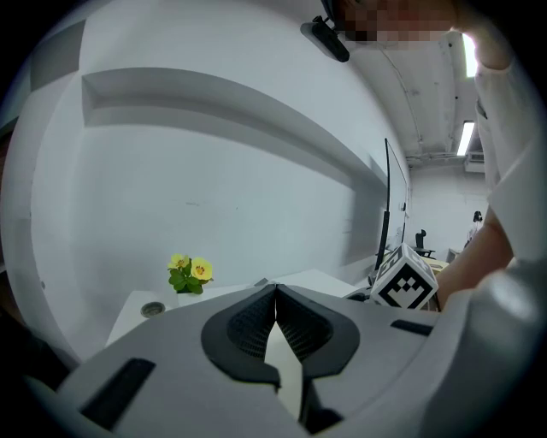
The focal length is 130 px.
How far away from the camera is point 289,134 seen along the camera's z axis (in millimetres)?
629

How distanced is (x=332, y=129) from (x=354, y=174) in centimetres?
59.7

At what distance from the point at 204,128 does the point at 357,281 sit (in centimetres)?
192.3

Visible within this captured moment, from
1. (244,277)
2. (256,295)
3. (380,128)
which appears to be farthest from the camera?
(380,128)

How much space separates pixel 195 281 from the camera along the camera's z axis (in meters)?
0.239

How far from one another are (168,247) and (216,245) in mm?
188

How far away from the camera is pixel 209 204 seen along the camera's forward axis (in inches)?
18.64

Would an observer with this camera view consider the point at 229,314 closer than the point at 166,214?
Yes

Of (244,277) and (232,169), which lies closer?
(232,169)

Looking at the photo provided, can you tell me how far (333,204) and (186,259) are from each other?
0.904m

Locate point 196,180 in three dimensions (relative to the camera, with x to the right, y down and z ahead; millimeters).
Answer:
(-298, -143, 438)

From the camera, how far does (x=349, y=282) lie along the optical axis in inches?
46.40

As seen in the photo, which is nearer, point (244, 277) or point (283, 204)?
point (244, 277)

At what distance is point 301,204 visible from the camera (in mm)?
714

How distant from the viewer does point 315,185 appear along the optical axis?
0.763m

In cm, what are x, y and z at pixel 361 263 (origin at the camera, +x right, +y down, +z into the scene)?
(100.9, 52.9, 128.8)

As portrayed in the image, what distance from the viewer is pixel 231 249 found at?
532mm

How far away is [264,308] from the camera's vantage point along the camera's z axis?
86 millimetres

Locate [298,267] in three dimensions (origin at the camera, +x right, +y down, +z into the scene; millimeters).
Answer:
(149, 298, 749)

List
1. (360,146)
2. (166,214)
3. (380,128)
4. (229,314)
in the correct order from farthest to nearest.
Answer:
(380,128), (360,146), (166,214), (229,314)

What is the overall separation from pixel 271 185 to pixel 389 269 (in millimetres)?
552

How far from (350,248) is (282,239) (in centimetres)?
80.9

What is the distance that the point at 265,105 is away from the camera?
437 millimetres
